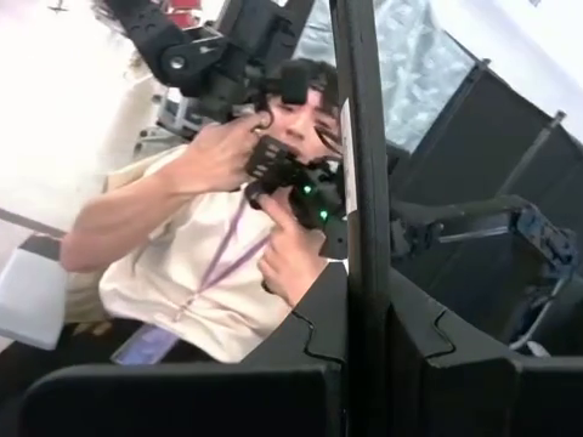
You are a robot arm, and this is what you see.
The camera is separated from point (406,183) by 2.2 metres.
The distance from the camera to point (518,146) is 2.1 metres.
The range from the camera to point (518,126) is 2.1 metres.
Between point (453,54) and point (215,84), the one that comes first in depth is point (215,84).
